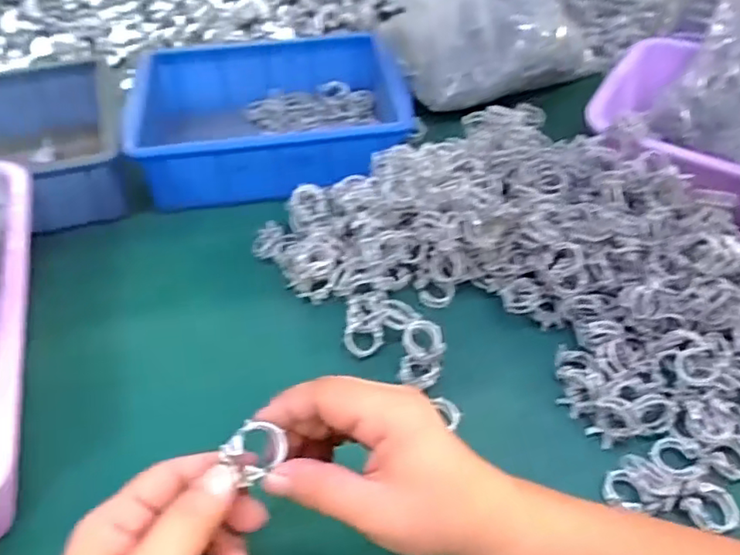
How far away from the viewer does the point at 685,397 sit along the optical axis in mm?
376

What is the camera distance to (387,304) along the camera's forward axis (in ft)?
1.444

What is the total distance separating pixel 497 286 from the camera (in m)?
0.449

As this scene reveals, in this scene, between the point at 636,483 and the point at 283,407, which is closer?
the point at 283,407

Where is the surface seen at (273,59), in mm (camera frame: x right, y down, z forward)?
(-99, -224, 610)

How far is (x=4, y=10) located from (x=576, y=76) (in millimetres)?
651

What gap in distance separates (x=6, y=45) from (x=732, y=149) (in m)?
0.738

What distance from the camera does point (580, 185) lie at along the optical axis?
1.574 feet

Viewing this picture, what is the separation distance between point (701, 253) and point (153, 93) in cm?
51.5

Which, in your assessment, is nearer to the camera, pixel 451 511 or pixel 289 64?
pixel 451 511

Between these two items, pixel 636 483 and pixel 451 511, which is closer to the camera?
pixel 451 511

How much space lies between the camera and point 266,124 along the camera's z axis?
0.607 metres

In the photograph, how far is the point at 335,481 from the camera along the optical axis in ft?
0.885

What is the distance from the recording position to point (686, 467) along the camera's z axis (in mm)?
356

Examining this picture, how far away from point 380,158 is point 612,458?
286 millimetres

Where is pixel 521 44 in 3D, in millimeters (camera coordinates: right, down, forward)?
(149, -229, 584)

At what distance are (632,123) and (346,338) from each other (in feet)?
0.904

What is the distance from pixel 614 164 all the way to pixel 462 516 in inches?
12.38

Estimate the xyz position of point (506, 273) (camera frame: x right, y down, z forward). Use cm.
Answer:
(10.2, -0.3, 44.5)

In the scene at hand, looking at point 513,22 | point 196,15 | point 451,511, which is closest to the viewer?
point 451,511

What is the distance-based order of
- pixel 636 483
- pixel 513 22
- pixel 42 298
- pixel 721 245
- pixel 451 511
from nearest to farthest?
pixel 451 511 < pixel 636 483 < pixel 721 245 < pixel 42 298 < pixel 513 22

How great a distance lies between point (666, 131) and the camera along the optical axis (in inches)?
20.71

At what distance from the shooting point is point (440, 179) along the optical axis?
45.4 centimetres
